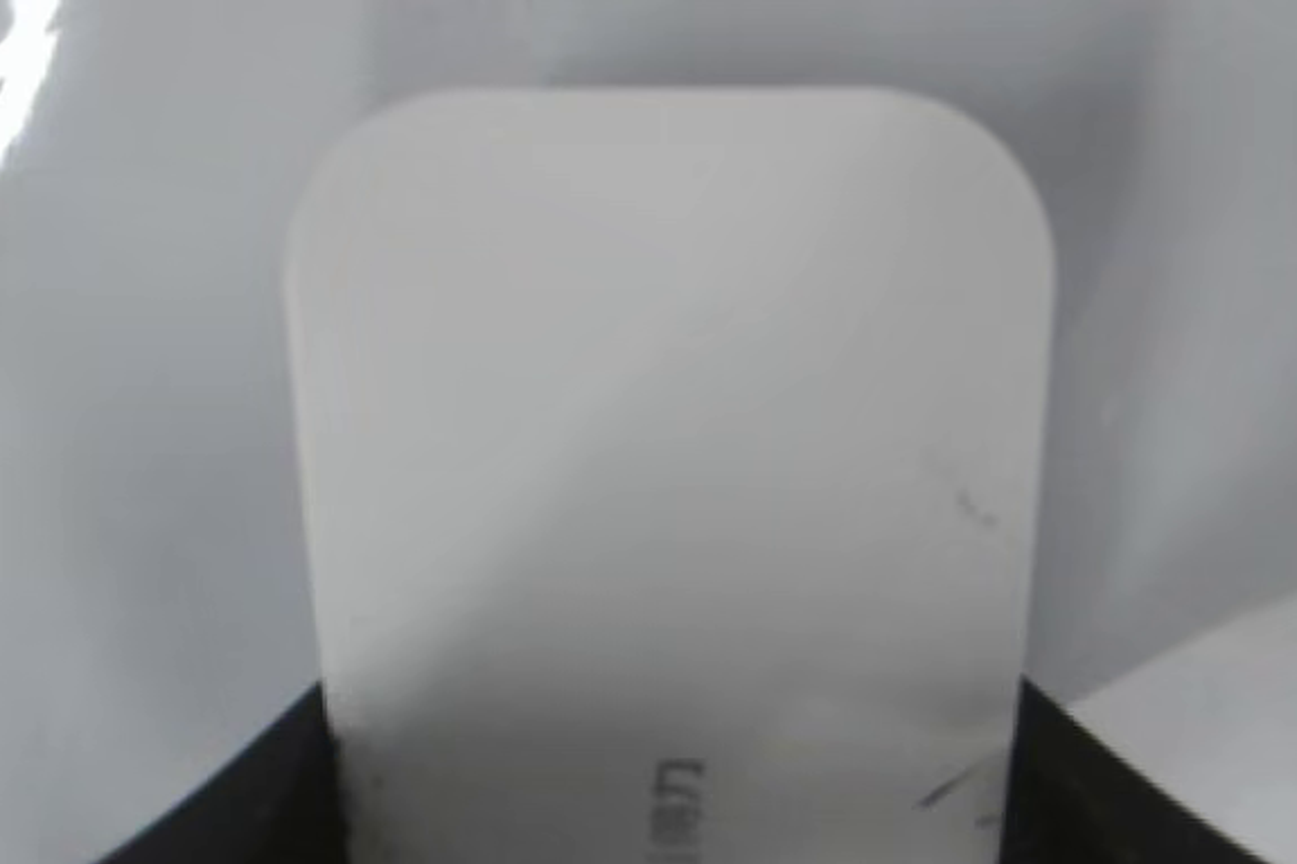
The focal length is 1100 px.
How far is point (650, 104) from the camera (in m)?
0.084
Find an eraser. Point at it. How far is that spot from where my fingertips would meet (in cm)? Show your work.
Where the fingertips would meet: at (671, 732), depth ≈ 12.1 cm
Eraser: at (677, 517), depth ≈ 9.2 cm
Ahead = object depth - fingertip depth = 9.2 - 12.1 = -2.9 cm
Right of the fingertips ≈ 0.1 cm
Down from the fingertips ≈ -2.4 cm
Distance = sqrt(ahead^2 + right^2 + down^2) = sqrt((-2.9)^2 + 0.1^2 + (-2.4)^2) = 3.8 cm
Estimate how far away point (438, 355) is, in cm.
8.9
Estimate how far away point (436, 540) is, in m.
0.093
